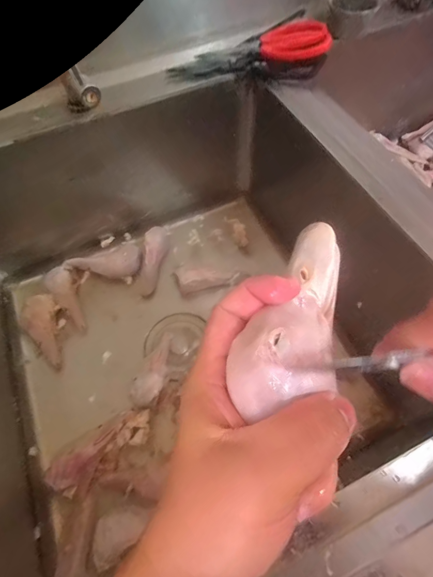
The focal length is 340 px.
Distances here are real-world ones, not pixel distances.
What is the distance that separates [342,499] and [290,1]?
0.704 m

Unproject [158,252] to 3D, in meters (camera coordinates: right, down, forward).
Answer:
(-0.103, -0.063, 0.609)

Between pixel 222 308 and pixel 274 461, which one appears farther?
pixel 222 308

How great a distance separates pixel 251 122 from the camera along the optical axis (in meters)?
0.554

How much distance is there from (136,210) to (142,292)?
154 mm

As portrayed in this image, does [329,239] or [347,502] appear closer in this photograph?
[329,239]

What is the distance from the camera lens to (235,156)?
1.969 feet

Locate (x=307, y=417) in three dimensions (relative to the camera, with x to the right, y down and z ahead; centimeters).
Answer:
(3.5, 5.0, 13.1)

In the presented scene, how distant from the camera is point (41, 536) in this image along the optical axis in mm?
412

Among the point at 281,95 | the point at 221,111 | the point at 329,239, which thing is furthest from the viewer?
the point at 221,111

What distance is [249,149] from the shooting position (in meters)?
0.594

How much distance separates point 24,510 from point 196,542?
0.391 metres

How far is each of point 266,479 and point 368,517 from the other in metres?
0.152

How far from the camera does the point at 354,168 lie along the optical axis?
15.15 inches

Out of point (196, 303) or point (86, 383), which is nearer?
point (86, 383)

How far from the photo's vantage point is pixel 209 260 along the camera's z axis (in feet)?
1.982

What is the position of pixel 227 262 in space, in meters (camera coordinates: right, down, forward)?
(0.019, -0.045, 0.600)

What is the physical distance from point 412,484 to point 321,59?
0.505 meters

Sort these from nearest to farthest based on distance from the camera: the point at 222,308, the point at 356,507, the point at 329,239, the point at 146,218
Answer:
the point at 222,308
the point at 329,239
the point at 356,507
the point at 146,218

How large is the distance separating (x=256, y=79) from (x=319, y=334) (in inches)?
18.32

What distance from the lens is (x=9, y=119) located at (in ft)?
1.502

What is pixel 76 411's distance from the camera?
0.481 m

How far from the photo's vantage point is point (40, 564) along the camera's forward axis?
0.391m
